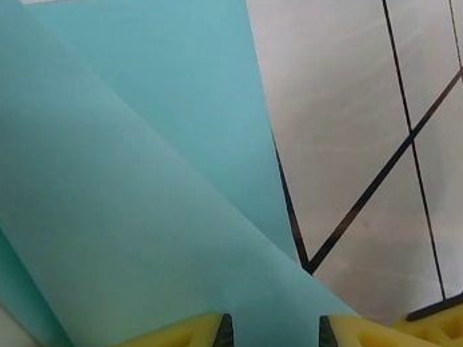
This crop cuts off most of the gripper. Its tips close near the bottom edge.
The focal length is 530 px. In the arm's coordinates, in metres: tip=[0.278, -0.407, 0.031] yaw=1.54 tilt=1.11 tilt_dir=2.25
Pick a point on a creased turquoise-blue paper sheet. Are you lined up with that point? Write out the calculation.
Creased turquoise-blue paper sheet: at (127, 239)
Where the gripper would land, going straight down: (184, 326)
Gap right in the picture ≈ -0.019 m
Gap up in the picture ≈ 0.016 m
Picture right, in the arm's axes = (cos(yaw), sin(yaw)) = (cos(1.54), sin(1.54)) = (0.031, 1.000)
Picture up, in the arm's axes = (-sin(yaw), cos(yaw)) = (-1.000, 0.031)
Move = gap right · picture right + gap up · picture up = -0.019 · (0.031, 1.000) + 0.016 · (-1.000, 0.031) = (-0.017, -0.019) m
Target = tip + move = (0.278, -0.407) + (-0.017, -0.019) = (0.261, -0.426) m
Distance to move = √((-0.017)² + (-0.019)²) = 0.025 m
Lined up (within 0.02 m)? 0.025 ≥ 0.02, so no
